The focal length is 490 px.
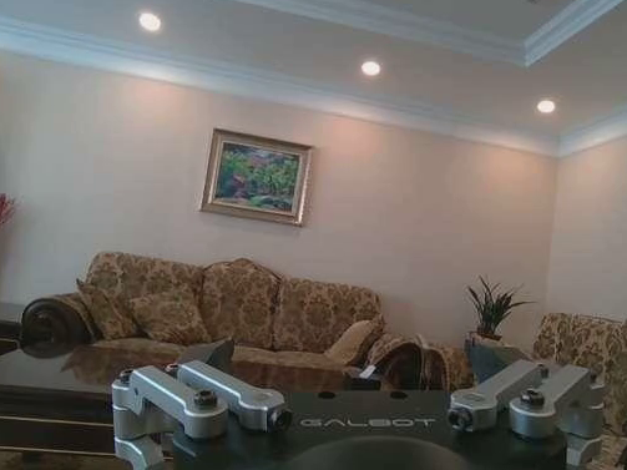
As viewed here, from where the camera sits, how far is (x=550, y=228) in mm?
4110

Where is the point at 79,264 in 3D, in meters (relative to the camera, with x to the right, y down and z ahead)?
(-1.650, 0.212, 3.460)

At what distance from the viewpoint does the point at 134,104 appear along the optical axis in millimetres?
3614

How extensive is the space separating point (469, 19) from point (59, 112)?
2858 mm

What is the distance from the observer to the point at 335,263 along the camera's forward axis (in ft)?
12.37

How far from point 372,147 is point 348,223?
0.65 m

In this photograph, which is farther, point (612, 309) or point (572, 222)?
point (572, 222)

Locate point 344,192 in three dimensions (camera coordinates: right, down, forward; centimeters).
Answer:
(24.5, -33.2, 383.1)

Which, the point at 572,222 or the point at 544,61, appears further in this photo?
the point at 572,222

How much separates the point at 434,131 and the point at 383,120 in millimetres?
447

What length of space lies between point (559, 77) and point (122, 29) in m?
2.98

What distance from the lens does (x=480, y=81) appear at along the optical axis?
11.173 feet

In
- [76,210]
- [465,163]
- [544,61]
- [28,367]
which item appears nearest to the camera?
[28,367]

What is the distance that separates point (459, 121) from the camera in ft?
13.27

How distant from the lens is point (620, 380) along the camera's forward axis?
2176mm

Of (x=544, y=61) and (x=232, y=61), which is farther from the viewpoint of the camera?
(x=232, y=61)

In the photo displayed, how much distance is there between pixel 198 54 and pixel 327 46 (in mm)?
1015

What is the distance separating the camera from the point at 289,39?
3.19m

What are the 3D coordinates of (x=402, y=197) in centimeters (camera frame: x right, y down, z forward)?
(71.2, -30.0, 390.9)

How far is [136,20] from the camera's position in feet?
10.61

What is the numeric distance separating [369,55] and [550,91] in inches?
52.43

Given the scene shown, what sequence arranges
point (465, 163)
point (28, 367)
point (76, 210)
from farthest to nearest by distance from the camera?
point (465, 163) > point (76, 210) > point (28, 367)

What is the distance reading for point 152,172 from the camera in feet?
11.81
